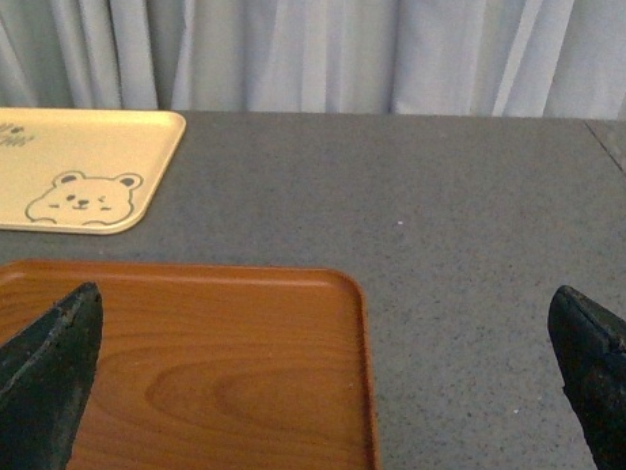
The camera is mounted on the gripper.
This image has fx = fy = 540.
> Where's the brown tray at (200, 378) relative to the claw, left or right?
left
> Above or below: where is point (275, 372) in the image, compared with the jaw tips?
below
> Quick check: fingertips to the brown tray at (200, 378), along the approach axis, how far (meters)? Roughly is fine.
0.17
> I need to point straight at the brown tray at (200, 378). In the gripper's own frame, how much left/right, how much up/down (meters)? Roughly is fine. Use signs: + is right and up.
[-0.06, -0.23]
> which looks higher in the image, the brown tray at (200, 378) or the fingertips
the fingertips
